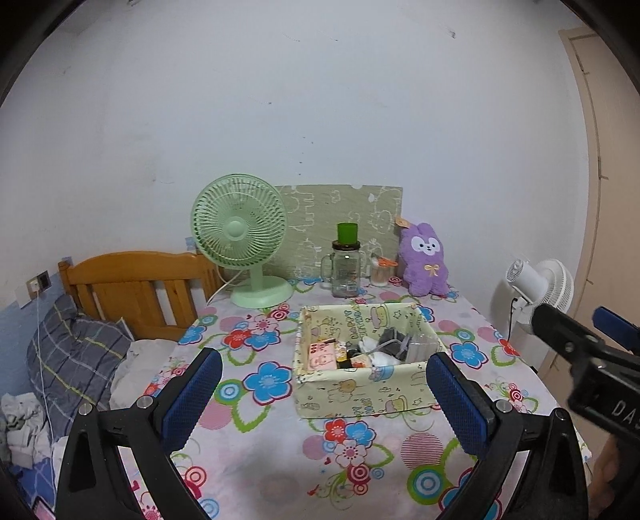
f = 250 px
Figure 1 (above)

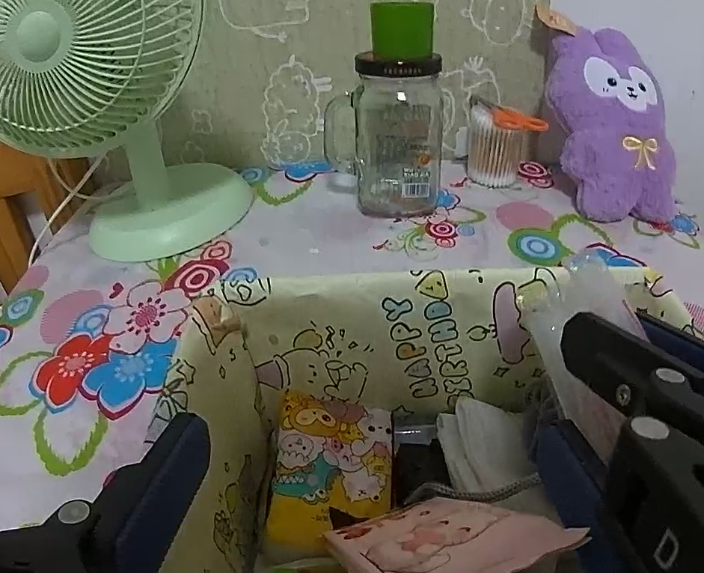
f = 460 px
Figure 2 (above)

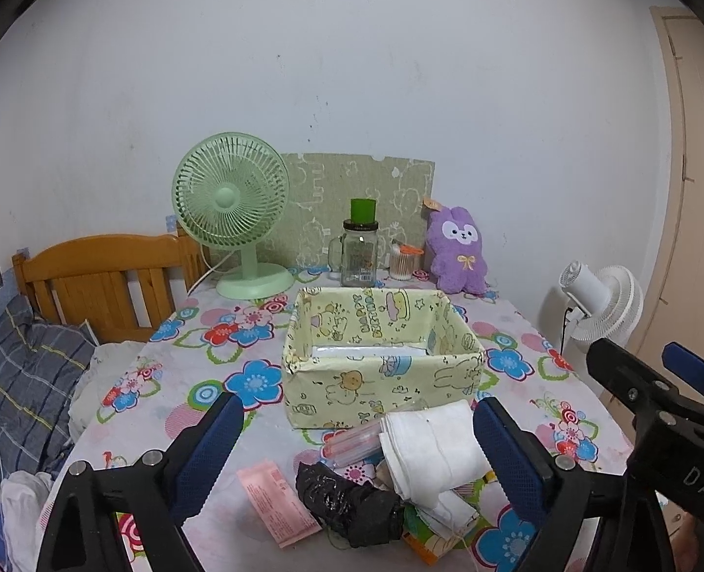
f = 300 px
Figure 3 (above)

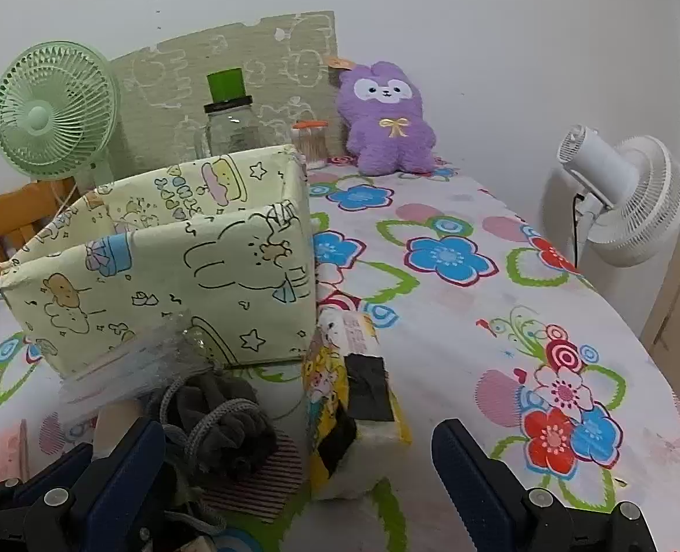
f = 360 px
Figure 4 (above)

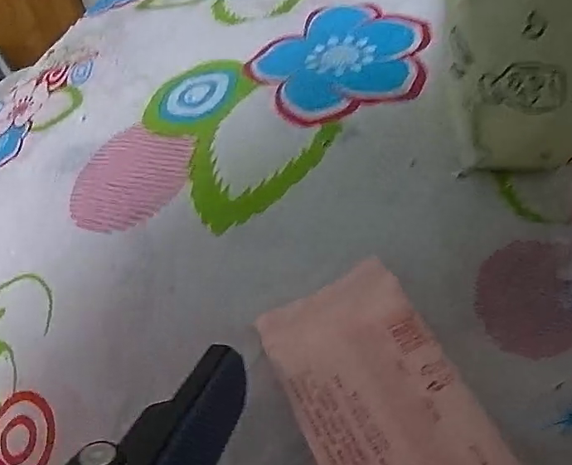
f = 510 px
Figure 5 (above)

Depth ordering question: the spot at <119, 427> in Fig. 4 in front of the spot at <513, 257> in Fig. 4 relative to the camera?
Yes
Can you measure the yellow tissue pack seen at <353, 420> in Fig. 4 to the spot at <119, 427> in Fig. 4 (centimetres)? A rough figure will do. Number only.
11
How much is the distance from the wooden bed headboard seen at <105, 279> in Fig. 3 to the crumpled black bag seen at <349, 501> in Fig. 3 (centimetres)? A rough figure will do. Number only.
92
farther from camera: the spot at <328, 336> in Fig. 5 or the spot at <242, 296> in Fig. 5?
spot at <242, 296> in Fig. 5
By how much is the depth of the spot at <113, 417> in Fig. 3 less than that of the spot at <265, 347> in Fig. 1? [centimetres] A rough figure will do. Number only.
19
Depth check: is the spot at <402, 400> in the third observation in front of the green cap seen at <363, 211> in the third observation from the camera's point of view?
Yes
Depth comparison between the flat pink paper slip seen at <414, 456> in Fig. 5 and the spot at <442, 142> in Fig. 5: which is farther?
spot at <442, 142> in Fig. 5
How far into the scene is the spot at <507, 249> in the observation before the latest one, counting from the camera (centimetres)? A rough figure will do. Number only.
31
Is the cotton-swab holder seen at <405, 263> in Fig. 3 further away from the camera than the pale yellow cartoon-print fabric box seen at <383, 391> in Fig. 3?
Yes
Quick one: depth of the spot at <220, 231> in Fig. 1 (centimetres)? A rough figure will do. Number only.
47
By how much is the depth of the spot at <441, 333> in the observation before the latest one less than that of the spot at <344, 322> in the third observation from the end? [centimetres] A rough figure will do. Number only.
18
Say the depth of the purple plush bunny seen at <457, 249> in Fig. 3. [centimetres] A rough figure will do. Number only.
64
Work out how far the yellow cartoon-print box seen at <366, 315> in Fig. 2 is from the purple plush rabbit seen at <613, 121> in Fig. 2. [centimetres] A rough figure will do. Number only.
35
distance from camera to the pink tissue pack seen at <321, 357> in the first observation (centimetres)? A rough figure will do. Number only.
34
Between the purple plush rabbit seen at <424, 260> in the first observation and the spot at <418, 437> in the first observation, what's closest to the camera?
spot at <418, 437> in the first observation
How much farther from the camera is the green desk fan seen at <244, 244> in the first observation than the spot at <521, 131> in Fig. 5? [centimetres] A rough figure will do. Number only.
36
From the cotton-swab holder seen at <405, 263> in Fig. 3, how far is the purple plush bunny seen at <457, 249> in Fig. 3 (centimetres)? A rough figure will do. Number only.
12
